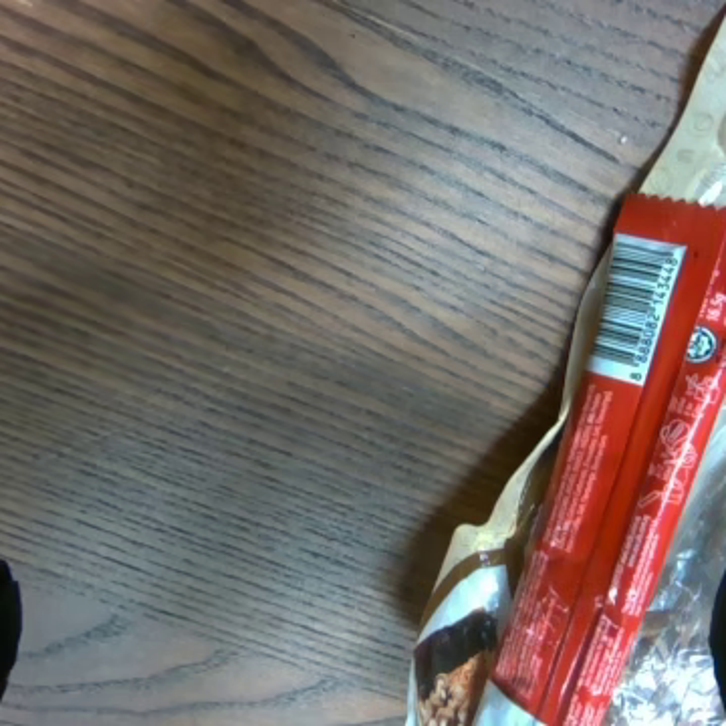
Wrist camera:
(1) In 3D, how far are the fingertips from the red bar wrapper at column 692, row 253? Answer in a sentence.
Solution: I'd put it at 10.7 centimeters.
(2) In gripper-forward terms, how far away is the barcode from the tips? Tell me briefly.
Solution: 7.4 centimeters along the approach axis.
(3) how much left or right till im lined up with the barcode
Tell me briefly.
Solution: Just about 6.6 centimeters to the right.
